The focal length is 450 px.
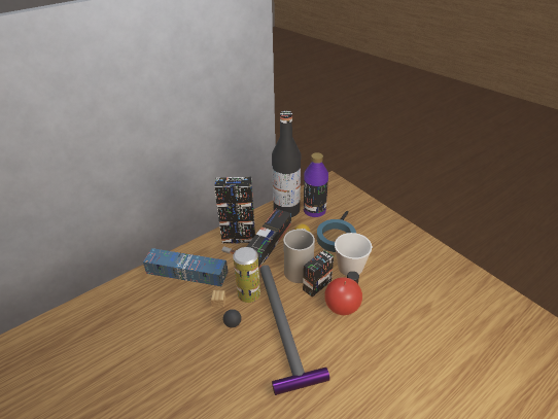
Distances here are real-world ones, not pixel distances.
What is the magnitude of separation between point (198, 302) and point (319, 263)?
0.29 meters

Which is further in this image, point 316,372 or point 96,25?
point 96,25

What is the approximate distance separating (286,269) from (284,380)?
0.28 m

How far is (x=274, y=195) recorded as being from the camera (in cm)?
122.2

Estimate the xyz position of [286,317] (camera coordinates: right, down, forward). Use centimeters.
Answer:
(1.7, 24.1, 98.7)

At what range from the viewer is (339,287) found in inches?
37.51

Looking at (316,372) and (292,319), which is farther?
(292,319)

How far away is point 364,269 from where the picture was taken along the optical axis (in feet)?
3.59

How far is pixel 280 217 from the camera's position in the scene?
118.8 centimetres

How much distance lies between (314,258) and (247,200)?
22.0 centimetres

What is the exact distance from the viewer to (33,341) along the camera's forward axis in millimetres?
955

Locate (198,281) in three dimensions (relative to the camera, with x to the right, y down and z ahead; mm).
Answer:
(-193, 172, 1068)

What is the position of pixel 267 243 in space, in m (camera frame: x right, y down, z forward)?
(-0.029, 0.085, 1.113)

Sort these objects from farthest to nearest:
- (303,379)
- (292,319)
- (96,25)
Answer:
(96,25) > (292,319) > (303,379)

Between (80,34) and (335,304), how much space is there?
85.4 centimetres

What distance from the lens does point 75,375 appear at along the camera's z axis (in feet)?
2.92

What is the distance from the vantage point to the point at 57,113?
1126mm

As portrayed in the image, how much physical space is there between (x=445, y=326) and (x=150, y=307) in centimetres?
65.9

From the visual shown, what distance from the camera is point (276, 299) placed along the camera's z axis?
3.267ft

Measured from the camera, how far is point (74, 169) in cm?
122.5

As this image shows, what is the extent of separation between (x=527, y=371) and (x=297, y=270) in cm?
52.1

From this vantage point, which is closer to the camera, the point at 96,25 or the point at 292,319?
the point at 292,319

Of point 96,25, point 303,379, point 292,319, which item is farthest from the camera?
point 96,25
